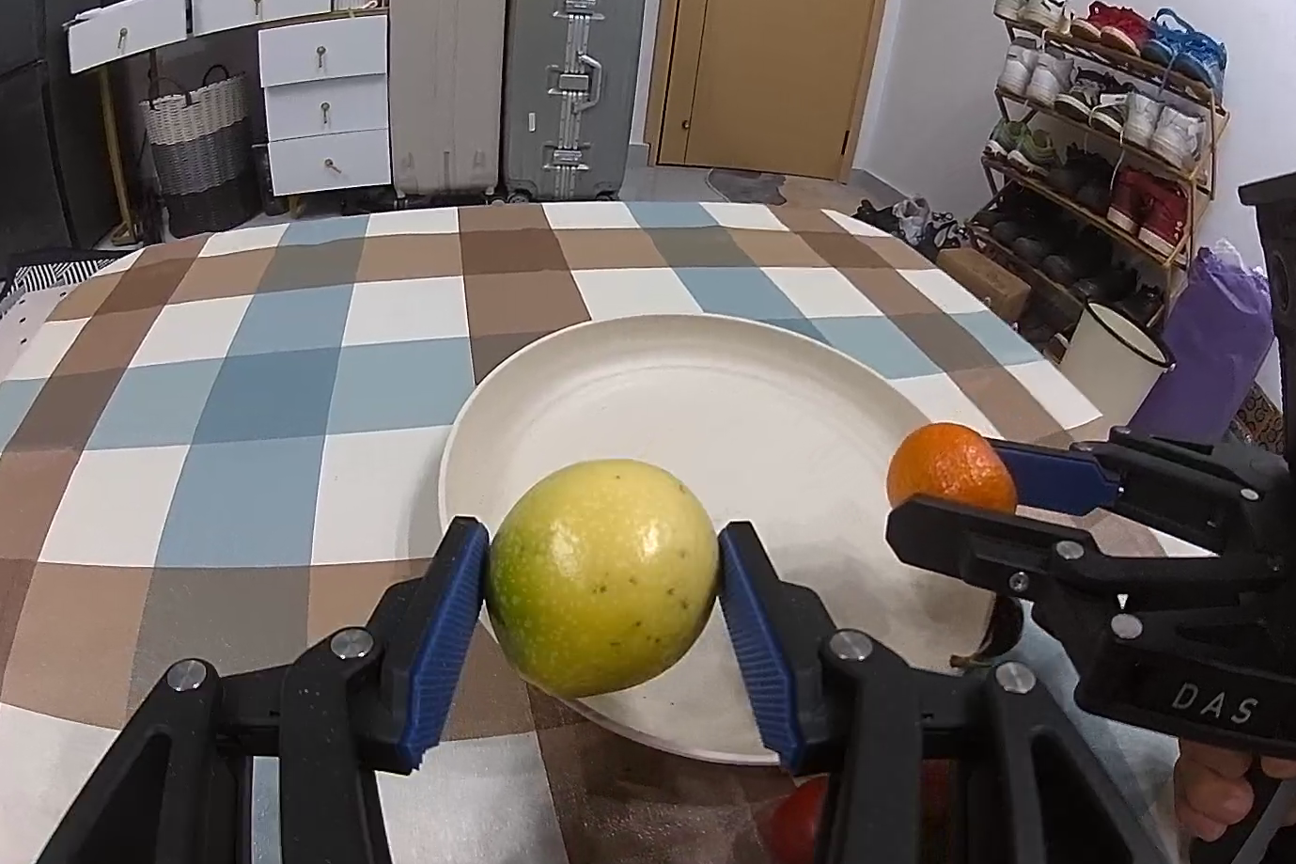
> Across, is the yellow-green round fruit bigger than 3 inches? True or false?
false
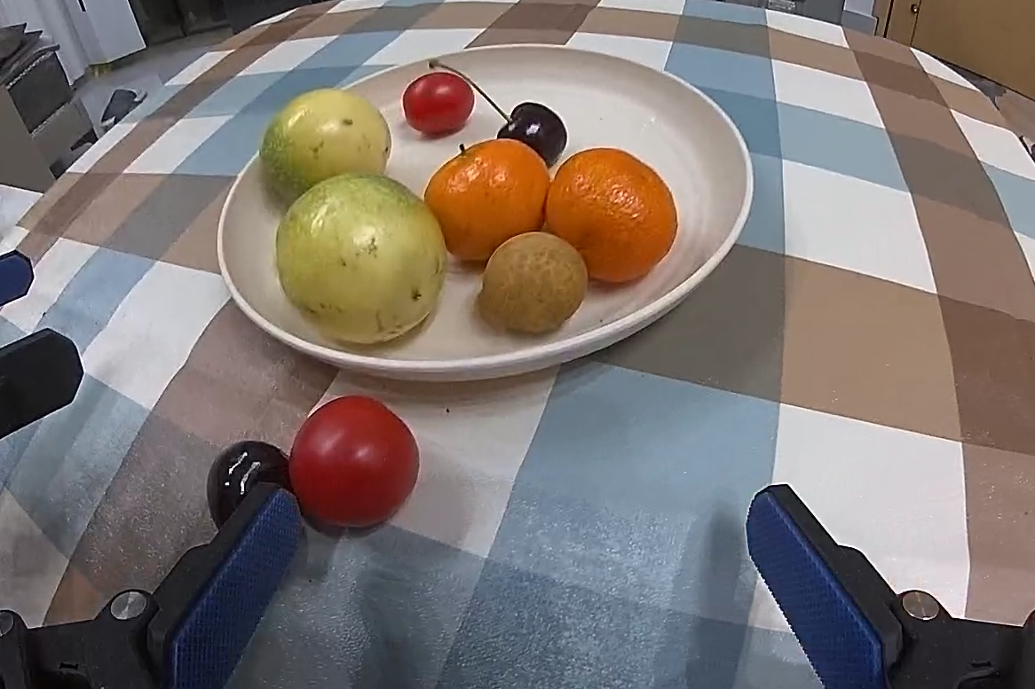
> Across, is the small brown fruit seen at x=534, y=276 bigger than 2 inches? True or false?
false
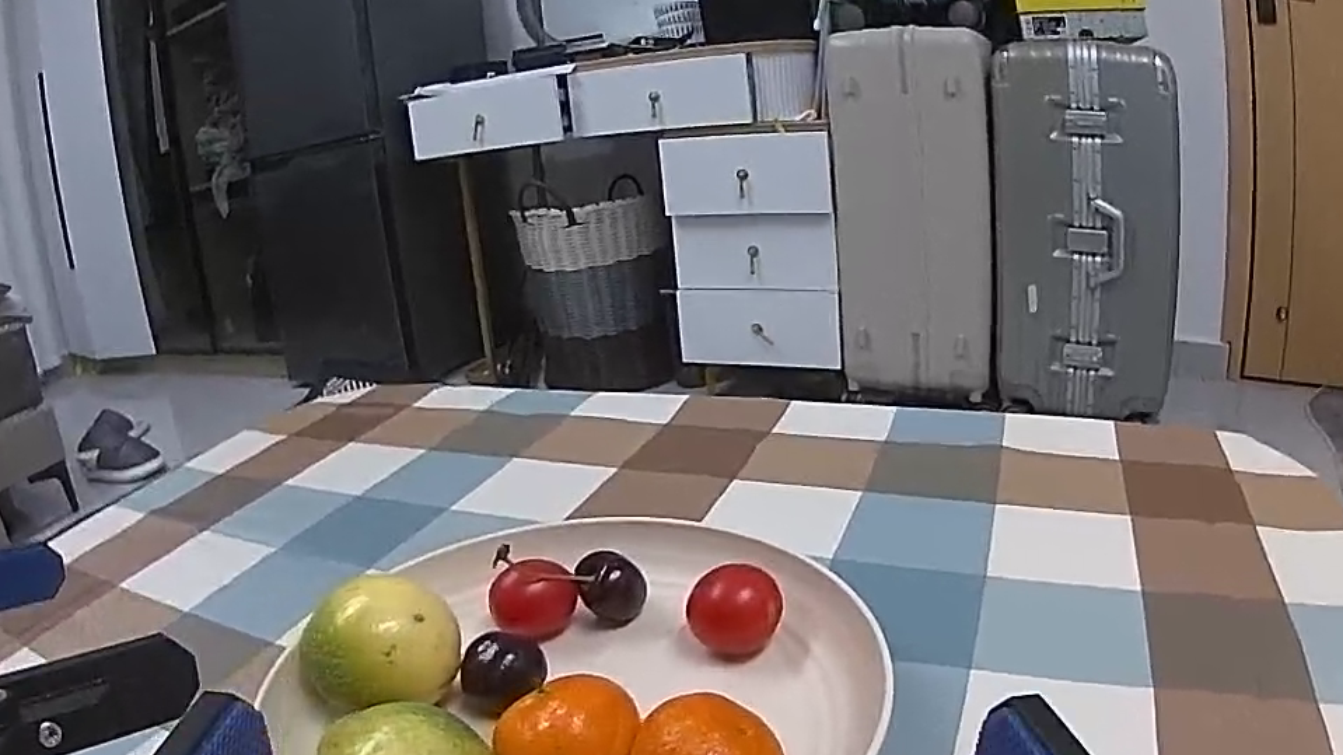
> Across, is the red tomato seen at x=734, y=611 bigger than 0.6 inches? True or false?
true
